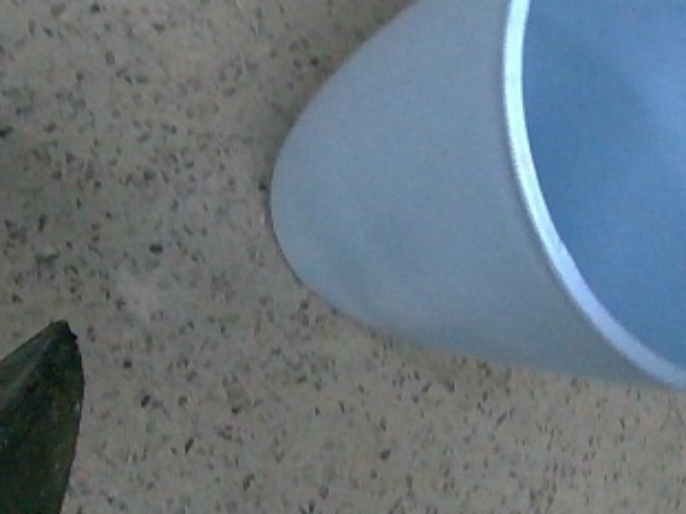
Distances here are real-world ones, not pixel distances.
[INFO] Distance (the point at 479,378, the point at 256,87): 9 cm.
[INFO] closer to camera (the point at 499,164 vs the point at 294,466): The point at 499,164.
[INFO] depth at the point at 479,378: 22 cm.
[INFO] lens-to-point at 256,87 distance: 20 cm.
[INFO] range to the point at 186,387: 19 cm.
